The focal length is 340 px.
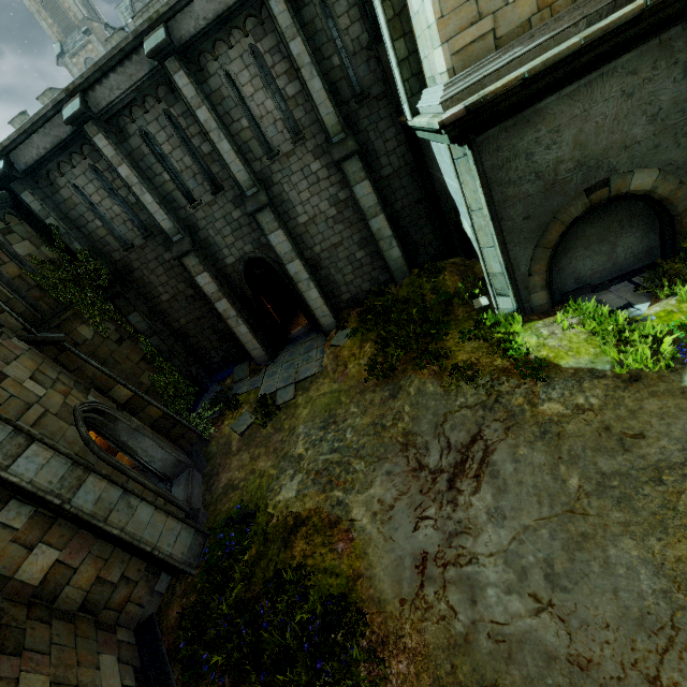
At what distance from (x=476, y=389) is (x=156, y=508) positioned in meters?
7.69

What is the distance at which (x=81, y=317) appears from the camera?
12.0 metres

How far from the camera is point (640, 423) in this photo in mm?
5672

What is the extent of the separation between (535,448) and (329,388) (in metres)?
6.14

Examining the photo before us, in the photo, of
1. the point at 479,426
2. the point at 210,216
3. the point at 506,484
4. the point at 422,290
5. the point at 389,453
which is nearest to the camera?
the point at 506,484

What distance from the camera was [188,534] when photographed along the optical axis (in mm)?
8164

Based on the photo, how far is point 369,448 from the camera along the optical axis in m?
8.17

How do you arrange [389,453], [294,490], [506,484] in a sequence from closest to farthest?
[506,484], [389,453], [294,490]

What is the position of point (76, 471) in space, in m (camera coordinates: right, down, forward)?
(-5.34, 2.57, 6.88)

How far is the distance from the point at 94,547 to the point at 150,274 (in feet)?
31.2

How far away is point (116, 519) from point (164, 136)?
35.5 feet

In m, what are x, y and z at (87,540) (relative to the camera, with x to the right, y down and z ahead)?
(-5.24, 4.03, 7.04)

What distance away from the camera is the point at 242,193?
11.3 metres

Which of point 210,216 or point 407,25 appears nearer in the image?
point 407,25

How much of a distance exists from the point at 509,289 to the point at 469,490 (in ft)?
15.2

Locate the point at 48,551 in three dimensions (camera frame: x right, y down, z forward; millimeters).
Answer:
(-5579, 3933, 6504)

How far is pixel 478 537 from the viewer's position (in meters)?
5.63

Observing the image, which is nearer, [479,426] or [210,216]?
[479,426]

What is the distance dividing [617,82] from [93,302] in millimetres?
15897

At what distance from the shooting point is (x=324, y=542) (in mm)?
6879

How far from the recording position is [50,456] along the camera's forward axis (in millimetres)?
6648

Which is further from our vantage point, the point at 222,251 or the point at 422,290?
the point at 222,251

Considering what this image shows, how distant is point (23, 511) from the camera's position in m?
6.38
